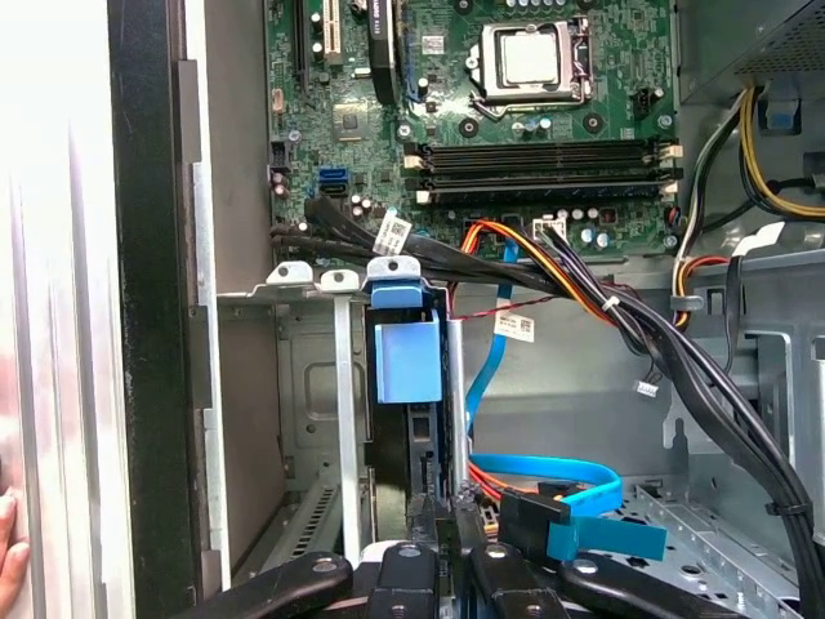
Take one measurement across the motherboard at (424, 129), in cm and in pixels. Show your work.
Actual size ≈ 24.3 cm
Endpoints: (271, 129), (674, 129)
Size in the image = 674 − 271 = 403 px
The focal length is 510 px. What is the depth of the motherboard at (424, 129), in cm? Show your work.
Distance from the camera = focal length × actual size / size in the image = 510 × 24.3 / 403 = 30.8 cm
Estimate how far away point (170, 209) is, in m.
0.15
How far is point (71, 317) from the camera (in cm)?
32.7
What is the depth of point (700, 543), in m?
0.24
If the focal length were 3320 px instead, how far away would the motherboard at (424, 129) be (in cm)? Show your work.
Distance from the camera = focal length × actual size / size in the image = 3320 × 24.3 / 403 = 200.2 cm
